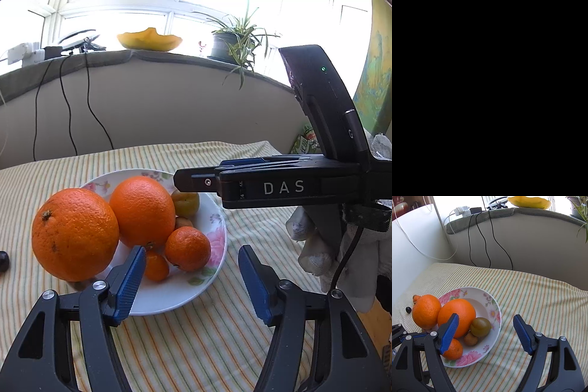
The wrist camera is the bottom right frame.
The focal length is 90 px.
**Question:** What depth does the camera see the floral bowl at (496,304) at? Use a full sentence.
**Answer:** In this image, the depth of the floral bowl at (496,304) is roughly 17.1 centimeters.

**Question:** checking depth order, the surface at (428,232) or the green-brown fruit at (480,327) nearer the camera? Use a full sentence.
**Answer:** Between the surface at (428,232) and the green-brown fruit at (480,327), the one that comes first in depth is the green-brown fruit at (480,327).

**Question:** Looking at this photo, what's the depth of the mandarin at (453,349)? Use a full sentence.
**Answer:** In camera coordinates, the mandarin at (453,349) has a depth of 11.2 centimeters.

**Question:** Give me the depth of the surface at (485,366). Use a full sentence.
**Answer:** The image puts the surface at (485,366) at a depth of 12.5 centimeters.

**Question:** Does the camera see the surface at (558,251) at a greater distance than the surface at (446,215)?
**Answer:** no

